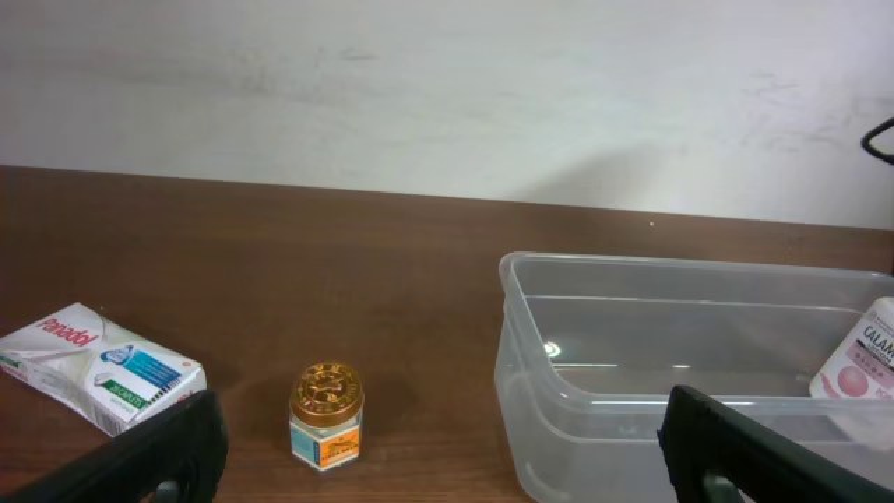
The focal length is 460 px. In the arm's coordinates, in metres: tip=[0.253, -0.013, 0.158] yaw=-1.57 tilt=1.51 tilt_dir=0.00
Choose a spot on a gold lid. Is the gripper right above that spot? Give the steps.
Gold lid: at (327, 393)
Where the gripper would land: below the image
Gap right in the image ≈ -0.051 m
Gap up in the image ≈ 0.109 m
Image right, in the arm's axes = (cos(yaw), sin(yaw)) = (cos(-1.57), sin(-1.57)) = (0.001, -1.000)
Image up, in the arm's axes = (-sin(yaw), cos(yaw)) = (1.000, 0.001)
Move = gap right × image right + gap up × image up = -0.051 × (0.001, -1.000) + 0.109 × (1.000, 0.001) = (0.109, 0.051) m
New position = tip + move = (0.253, -0.013) + (0.109, 0.051) = (0.362, 0.038) m
Length of the move = √(0.109² + 0.051²) = 0.120 m
Lined up (within 0.02 m)? 0.120 ≥ 0.02, so no
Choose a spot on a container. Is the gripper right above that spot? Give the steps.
Container: at (625, 327)
Where the gripper would land: below the image
Gap right in the image ≈ 0.152 m
Gap up in the image ≈ 0.209 m
Image right, in the arm's axes = (cos(yaw), sin(yaw)) = (cos(-1.57), sin(-1.57)) = (0.001, -1.000)
Image up, in the arm's axes = (-sin(yaw), cos(yaw)) = (1.000, 0.001)
Move = gap right × image right + gap up × image up = 0.152 × (0.001, -1.000) + 0.209 × (1.000, 0.001) = (0.209, -0.152) m
New position = tip + move = (0.253, -0.013) + (0.209, -0.152) = (0.462, -0.165) m
Length of the move = √(0.209² + (-0.152)²) = 0.258 m
Lined up (within 0.02 m)? 0.258 ≥ 0.02, so no
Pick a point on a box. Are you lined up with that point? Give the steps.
Box: at (116, 376)
Where the gripper would land: below the image
Gap right in the image ≈ -0.175 m
Gap up in the image ≈ 0.122 m
Image right, in the arm's axes = (cos(yaw), sin(yaw)) = (cos(-1.57), sin(-1.57)) = (0.001, -1.000)
Image up, in the arm's axes = (-sin(yaw), cos(yaw)) = (1.000, 0.001)
Move = gap right × image right + gap up × image up = -0.175 × (0.001, -1.000) + 0.122 × (1.000, 0.001) = (0.122, 0.175) m
New position = tip + move = (0.253, -0.013) + (0.122, 0.175) = (0.375, 0.162) m
Length of the move = √(0.122² + 0.175²) = 0.213 m
Lined up (within 0.02 m)? 0.213 ≥ 0.02, so no
